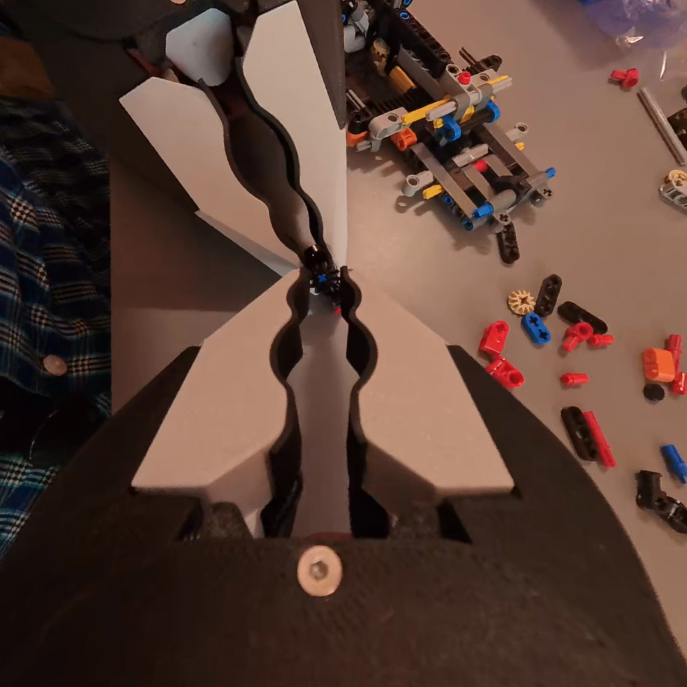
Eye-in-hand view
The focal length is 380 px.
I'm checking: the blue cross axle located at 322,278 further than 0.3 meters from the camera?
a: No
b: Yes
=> a: No
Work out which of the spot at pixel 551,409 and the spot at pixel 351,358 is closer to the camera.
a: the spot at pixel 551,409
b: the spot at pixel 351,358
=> b: the spot at pixel 351,358
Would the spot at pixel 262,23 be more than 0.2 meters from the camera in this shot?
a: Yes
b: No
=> b: No
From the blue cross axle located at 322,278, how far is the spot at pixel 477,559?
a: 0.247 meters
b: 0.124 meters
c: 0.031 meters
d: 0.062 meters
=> b: 0.124 meters
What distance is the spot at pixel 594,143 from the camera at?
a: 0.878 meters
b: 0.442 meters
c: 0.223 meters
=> c: 0.223 meters
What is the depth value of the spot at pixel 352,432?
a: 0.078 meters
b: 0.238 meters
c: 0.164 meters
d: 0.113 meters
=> a: 0.078 meters
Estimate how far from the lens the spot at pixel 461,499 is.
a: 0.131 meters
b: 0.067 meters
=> b: 0.067 meters
